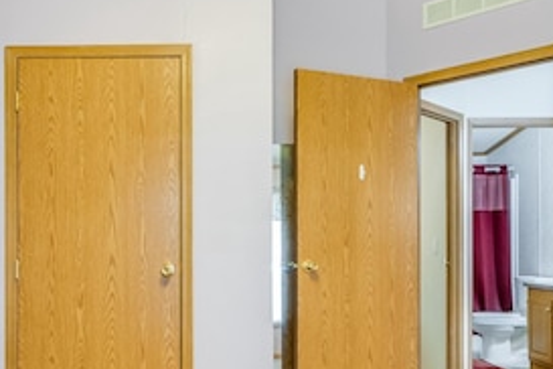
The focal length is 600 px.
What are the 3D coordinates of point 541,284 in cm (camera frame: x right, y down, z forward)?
(217, 85, 506)

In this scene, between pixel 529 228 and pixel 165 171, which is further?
pixel 529 228

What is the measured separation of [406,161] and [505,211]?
4.31 metres

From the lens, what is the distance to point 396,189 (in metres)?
3.13

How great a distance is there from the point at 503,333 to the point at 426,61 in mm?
3789

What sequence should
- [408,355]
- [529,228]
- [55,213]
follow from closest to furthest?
[55,213], [408,355], [529,228]

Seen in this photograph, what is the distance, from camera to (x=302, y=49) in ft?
11.1

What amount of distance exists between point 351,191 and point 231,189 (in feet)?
2.24

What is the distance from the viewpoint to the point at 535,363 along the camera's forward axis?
5.02 m

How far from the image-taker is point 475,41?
123 inches

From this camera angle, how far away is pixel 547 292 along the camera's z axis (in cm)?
485

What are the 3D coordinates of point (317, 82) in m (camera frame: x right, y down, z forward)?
(0.18, -0.47, 3.00)

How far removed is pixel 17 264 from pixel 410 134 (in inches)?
80.5

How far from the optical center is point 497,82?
4.63 metres

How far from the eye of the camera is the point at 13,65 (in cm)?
261

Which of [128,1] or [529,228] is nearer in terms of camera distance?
[128,1]

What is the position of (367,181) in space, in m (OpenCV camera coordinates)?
(0.44, 0.00, 3.06)

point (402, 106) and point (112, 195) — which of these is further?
point (402, 106)

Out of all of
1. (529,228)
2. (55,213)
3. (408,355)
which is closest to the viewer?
(55,213)

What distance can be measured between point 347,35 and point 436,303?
195 cm

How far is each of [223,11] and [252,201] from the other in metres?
0.84

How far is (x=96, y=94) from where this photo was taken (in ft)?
8.60

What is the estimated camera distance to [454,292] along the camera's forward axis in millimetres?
4032
